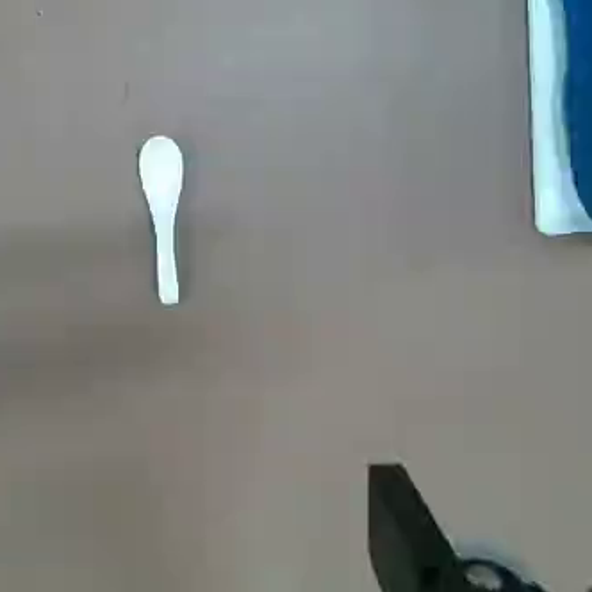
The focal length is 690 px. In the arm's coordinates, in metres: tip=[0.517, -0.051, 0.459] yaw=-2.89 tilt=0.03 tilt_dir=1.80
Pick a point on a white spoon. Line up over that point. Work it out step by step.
White spoon: pixel (161, 161)
Spot straight below the gripper: (201, 216)
Error right in the image ~ -0.034 m
Error up in the image ~ 0.048 m
Image right, in the arm's axes = (cos(yaw), sin(yaw)) = (cos(-2.89), sin(-2.89)) = (-0.969, -0.249)
Image up, in the arm's axes = (-sin(yaw), cos(yaw)) = (0.249, -0.969)
Move = error right * image right + error up * image up = -0.034 * (-0.969, -0.249) + 0.048 * (0.249, -0.969) = (0.045, -0.038) m
Target = tip + move = (0.517, -0.051) + (0.045, -0.038) = (0.562, -0.089) m
Distance to move = sqrt(0.045**2 + (-0.038)**2) = 0.059 m
Already lined up (within 0.02 m)? 0.059 >= 0.02, so no
